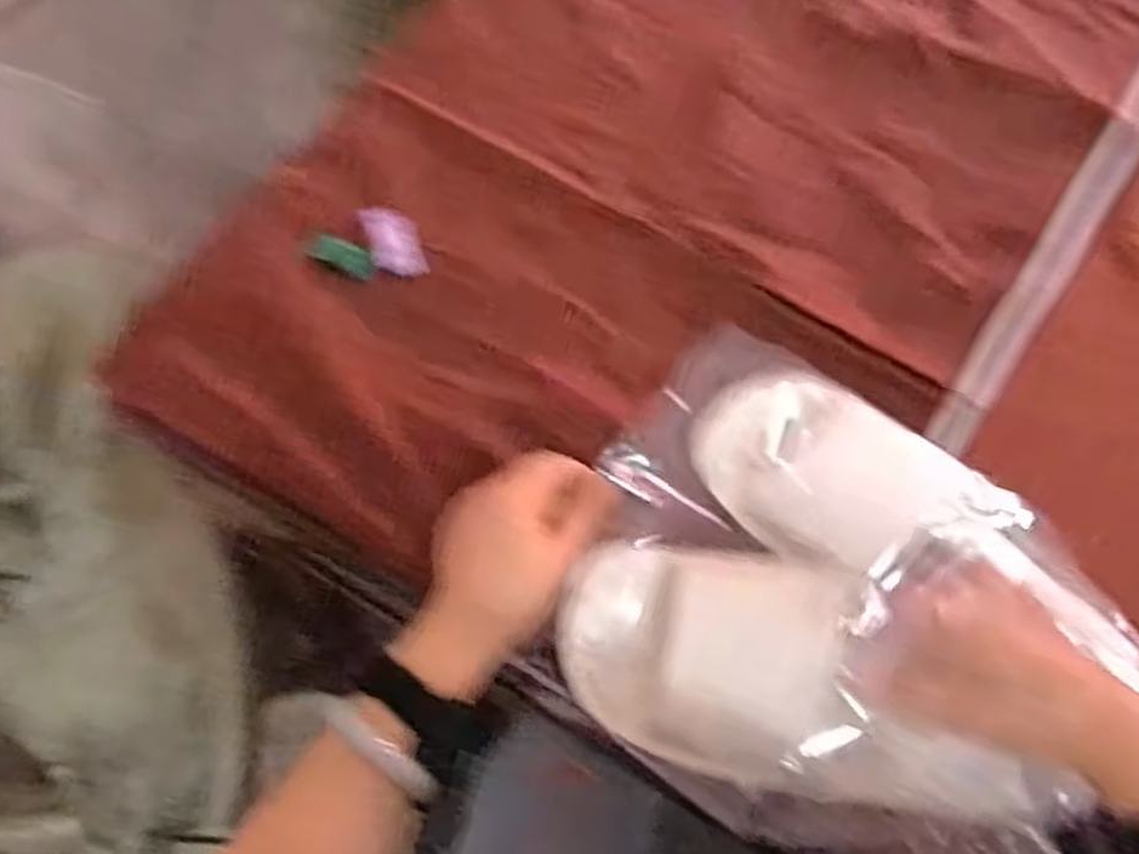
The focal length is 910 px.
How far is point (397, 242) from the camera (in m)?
0.61
